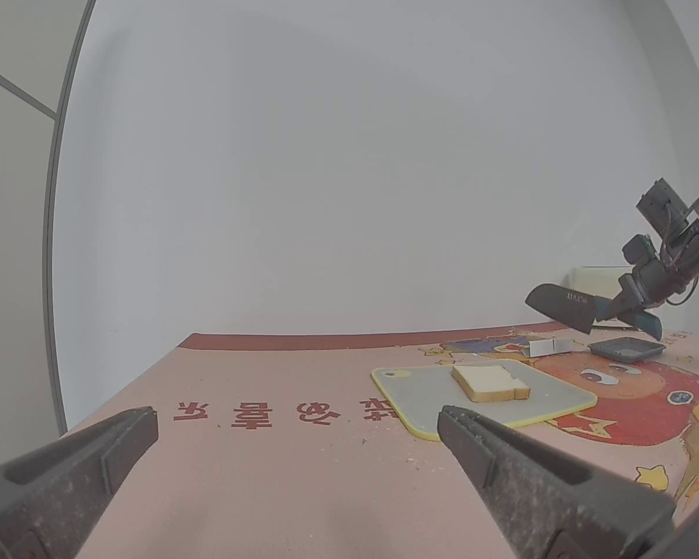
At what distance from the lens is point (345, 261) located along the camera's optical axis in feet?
2.265

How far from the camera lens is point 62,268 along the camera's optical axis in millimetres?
535

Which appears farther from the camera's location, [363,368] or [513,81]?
[513,81]

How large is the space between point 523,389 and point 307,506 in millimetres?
289

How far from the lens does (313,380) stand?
41.2 centimetres

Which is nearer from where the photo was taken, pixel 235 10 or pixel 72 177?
pixel 72 177

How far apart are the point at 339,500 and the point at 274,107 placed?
2.414 ft

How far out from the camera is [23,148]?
244mm

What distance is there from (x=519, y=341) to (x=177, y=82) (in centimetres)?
98.9

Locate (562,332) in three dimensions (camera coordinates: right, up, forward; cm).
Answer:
(53.2, -13.3, 69.7)

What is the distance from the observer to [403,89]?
0.707 metres

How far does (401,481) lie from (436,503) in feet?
0.108

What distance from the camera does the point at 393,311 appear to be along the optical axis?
0.720m

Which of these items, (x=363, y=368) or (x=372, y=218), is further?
(x=372, y=218)

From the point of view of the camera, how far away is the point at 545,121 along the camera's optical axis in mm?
814

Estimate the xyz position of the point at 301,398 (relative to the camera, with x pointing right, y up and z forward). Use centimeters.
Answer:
(-5.3, -14.3, 35.0)

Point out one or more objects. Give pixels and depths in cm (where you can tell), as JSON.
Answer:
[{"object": "grey plate", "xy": [626, 349]}, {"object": "white knife holder block", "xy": [551, 349], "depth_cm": 52.1}]

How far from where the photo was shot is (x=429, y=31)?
721mm
